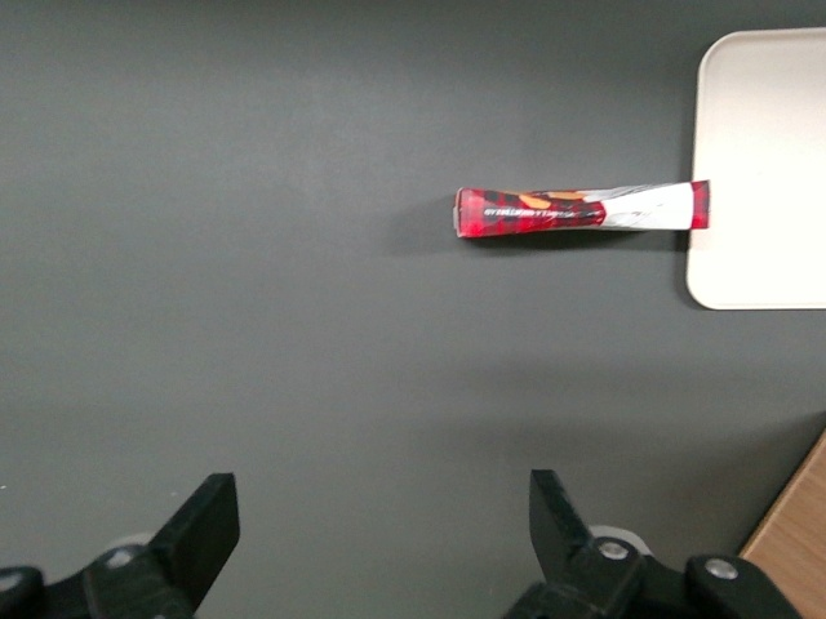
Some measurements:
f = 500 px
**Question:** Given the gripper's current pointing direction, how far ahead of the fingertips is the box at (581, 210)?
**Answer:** 25.8cm

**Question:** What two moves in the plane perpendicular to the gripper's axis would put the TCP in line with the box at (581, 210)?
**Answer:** 14.6cm right / 9.6cm up

